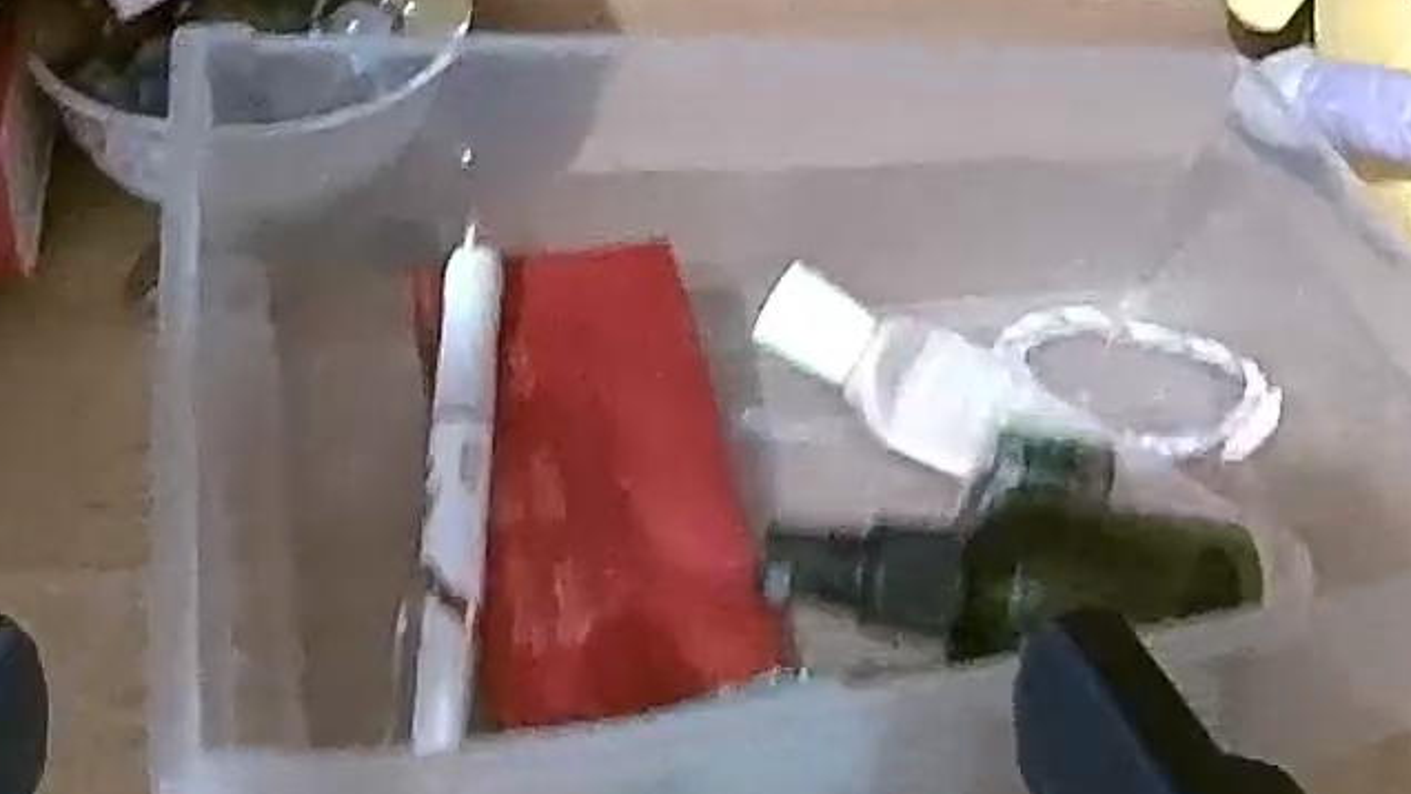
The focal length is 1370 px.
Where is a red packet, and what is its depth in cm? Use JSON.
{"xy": [624, 599], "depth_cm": 24.4}
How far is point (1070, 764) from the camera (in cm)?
9.6
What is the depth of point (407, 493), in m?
0.276
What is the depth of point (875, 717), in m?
0.162
